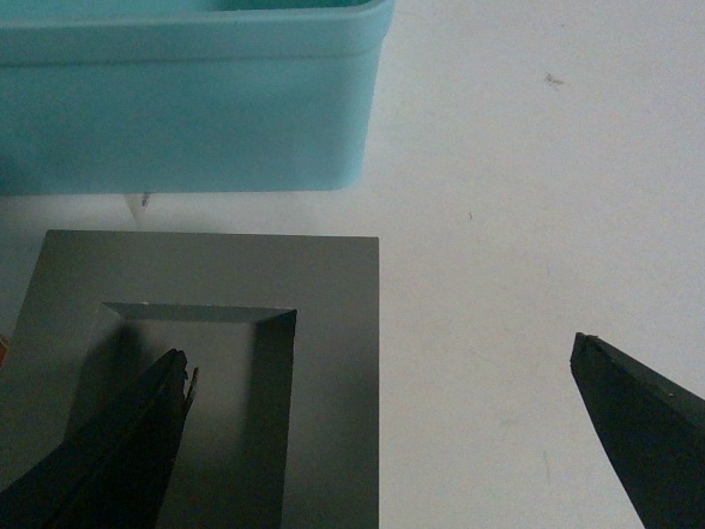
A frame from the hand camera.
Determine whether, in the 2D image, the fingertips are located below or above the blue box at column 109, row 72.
Below
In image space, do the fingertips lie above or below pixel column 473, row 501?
Above
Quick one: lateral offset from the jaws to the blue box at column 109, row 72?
Left 0.073 metres
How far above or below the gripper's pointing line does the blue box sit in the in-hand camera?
Up 0.043 metres
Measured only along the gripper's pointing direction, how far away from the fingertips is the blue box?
Around 0.075 metres
